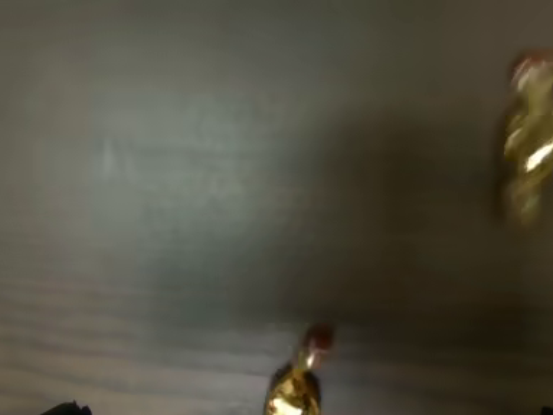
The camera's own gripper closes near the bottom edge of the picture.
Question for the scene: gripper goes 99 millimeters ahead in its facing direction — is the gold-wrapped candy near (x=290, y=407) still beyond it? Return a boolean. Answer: False
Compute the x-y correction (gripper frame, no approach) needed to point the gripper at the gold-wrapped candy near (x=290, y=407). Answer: Left by 12 millimeters, then down by 53 millimeters.
